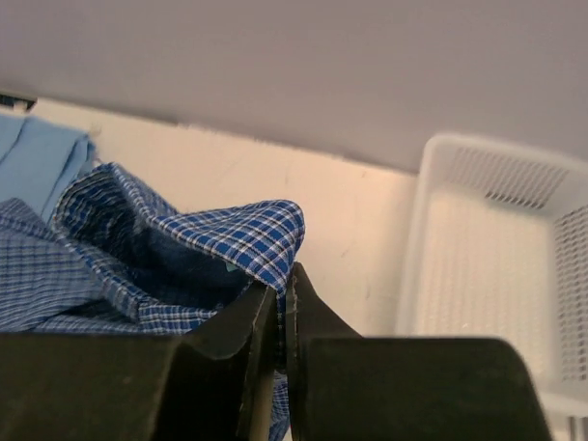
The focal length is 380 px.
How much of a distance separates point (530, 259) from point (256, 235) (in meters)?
0.580

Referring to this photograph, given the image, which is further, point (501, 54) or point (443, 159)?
point (443, 159)

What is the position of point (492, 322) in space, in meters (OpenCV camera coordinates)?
(0.282, 0.145, 0.525)

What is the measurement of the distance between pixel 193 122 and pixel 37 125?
274 millimetres

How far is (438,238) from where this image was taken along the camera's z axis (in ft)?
1.943

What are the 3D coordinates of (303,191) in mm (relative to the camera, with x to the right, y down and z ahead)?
(16, -49, 647)

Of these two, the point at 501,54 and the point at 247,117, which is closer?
the point at 501,54

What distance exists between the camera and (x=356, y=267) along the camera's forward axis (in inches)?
22.67

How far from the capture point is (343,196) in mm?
640

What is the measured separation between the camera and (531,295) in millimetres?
543

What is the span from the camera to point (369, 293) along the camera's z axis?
555mm

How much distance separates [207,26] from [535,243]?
58.8 cm

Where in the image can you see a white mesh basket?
(503,263)

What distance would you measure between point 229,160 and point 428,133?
0.340 m

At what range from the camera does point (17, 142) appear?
663 mm

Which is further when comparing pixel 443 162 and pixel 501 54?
pixel 443 162

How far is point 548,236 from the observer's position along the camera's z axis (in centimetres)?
58.6

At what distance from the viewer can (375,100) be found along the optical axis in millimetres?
558
